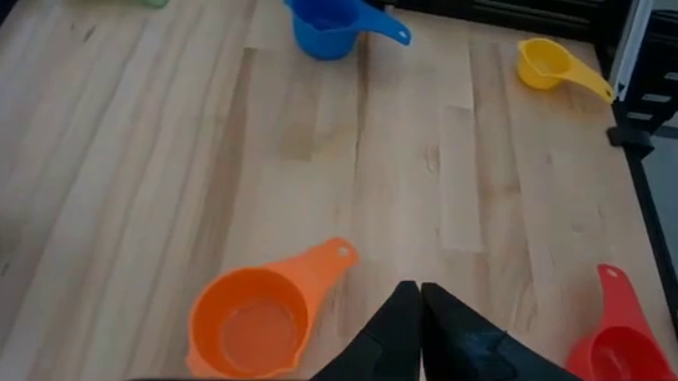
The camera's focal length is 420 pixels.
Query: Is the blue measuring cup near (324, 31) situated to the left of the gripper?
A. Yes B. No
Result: A
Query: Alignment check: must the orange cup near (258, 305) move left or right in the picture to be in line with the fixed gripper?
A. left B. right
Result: B
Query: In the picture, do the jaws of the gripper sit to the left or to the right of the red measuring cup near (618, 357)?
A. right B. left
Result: B
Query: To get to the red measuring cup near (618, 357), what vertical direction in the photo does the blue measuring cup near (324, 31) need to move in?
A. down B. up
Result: A
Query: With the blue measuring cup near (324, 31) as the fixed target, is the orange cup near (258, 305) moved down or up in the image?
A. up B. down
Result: A
